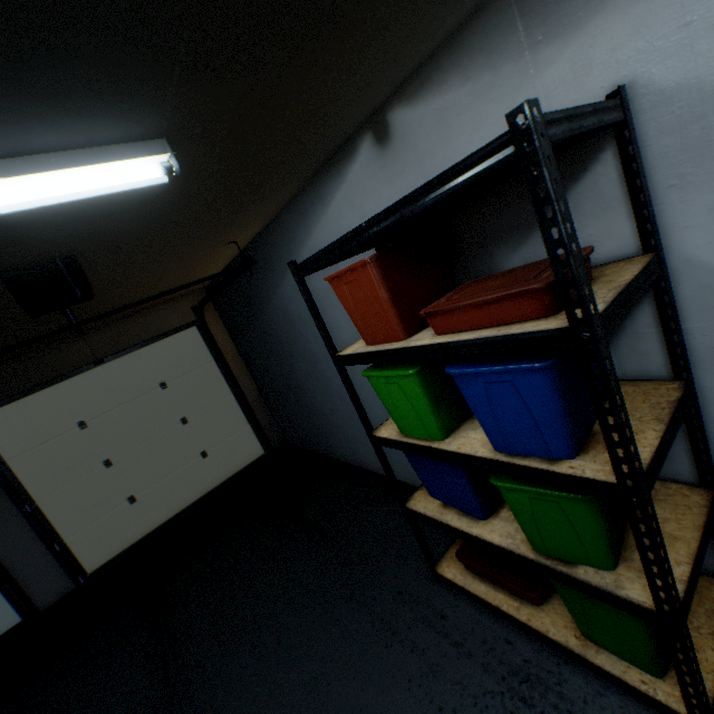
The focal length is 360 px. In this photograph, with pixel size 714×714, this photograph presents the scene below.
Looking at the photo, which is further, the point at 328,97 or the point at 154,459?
the point at 154,459

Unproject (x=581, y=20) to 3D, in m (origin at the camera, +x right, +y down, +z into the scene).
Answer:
(0.66, -0.99, 1.05)

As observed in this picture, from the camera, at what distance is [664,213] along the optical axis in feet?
3.66

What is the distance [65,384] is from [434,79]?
14.9 ft

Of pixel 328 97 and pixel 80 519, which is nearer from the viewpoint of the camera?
pixel 328 97

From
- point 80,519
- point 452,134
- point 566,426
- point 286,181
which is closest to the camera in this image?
point 566,426

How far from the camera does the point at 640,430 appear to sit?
3.67 ft

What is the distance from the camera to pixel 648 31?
0.97 meters

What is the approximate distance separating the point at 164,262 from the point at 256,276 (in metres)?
0.95

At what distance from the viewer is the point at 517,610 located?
169cm

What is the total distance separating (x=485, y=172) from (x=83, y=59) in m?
0.92

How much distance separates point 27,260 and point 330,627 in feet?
8.18

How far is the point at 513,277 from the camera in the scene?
119 centimetres

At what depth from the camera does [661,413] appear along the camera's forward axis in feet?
3.77

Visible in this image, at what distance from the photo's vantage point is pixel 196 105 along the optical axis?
3.51 ft

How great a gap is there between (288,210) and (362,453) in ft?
7.59

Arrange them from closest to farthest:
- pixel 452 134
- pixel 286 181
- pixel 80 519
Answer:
pixel 452 134, pixel 286 181, pixel 80 519

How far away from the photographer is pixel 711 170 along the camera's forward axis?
1.00 meters

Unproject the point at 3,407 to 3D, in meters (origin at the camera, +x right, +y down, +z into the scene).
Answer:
(-3.60, 0.52, 3.64)

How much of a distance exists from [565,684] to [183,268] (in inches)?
140

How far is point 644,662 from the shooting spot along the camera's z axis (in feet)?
4.22

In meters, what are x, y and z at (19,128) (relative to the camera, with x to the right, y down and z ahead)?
(-0.82, -0.55, 0.87)

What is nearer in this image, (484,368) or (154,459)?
(484,368)
